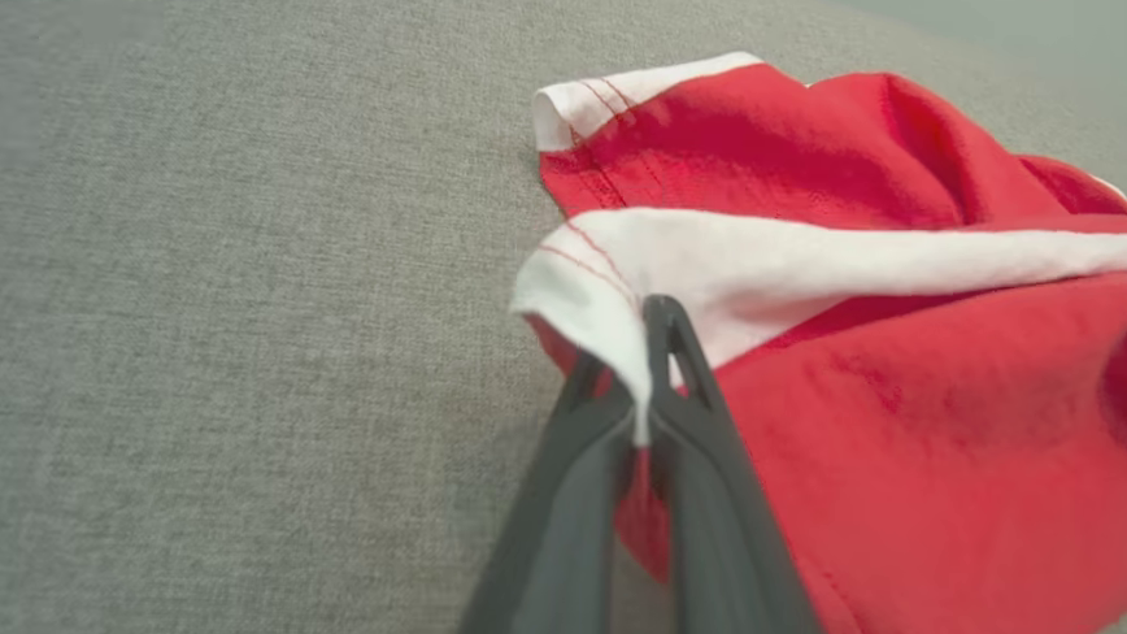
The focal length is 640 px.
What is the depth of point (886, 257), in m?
0.15
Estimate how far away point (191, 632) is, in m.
0.11
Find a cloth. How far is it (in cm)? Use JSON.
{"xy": [1044, 378], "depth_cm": 15.0}
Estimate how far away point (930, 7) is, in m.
0.73
